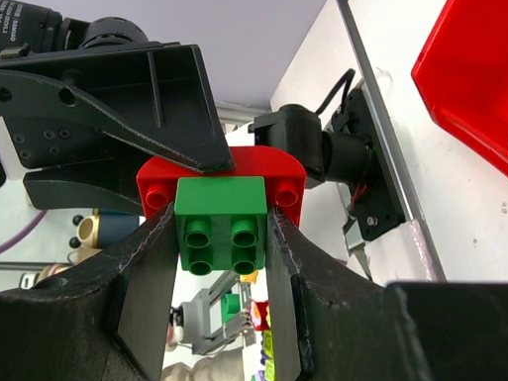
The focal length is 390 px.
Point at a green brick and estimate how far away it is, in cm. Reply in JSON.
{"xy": [219, 210], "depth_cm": 13.0}
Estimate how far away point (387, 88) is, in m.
0.485
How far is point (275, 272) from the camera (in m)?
0.099
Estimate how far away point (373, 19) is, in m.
0.527
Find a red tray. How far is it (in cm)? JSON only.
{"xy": [478, 74], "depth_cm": 32.9}
